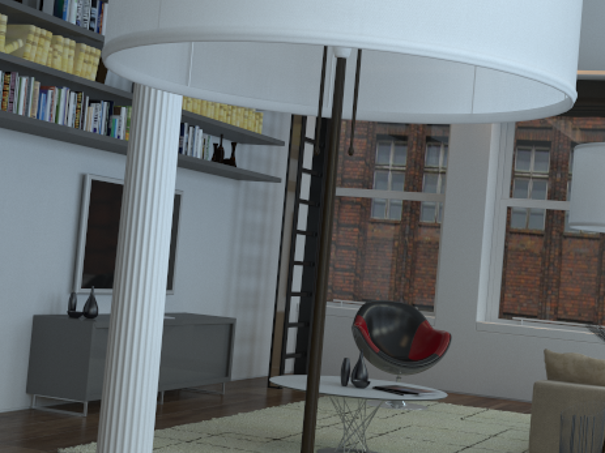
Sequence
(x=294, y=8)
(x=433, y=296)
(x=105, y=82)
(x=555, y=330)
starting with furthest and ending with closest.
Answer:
(x=433, y=296) > (x=555, y=330) > (x=105, y=82) > (x=294, y=8)

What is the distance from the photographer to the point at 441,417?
867 cm

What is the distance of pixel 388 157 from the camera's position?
37.6 feet

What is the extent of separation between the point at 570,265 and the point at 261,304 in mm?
2874

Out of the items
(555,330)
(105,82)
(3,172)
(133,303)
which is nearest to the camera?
(133,303)

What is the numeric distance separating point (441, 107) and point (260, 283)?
861 cm

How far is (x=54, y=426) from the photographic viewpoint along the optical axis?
6.91 metres

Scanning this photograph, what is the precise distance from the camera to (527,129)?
35.8 ft

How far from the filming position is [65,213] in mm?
7761

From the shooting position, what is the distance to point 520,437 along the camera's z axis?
789cm

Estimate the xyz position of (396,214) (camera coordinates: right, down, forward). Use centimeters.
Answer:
(93, -12, 1136)

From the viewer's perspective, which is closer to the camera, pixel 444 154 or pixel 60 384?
pixel 60 384

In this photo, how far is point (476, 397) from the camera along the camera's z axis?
10.5 meters

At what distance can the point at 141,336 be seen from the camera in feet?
12.7

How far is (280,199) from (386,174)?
1.24 meters

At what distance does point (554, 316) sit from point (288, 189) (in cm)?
283

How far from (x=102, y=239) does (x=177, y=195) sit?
1.04m

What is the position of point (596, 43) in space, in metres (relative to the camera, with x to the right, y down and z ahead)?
(2.31, -1.44, 9.00)

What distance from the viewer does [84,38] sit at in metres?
7.26

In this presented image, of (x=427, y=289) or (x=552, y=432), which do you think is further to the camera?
(x=427, y=289)

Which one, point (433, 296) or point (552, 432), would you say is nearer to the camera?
point (552, 432)

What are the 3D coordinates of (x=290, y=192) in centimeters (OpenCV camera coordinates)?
(-10, -29, 990)

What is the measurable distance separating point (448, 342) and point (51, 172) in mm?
3461
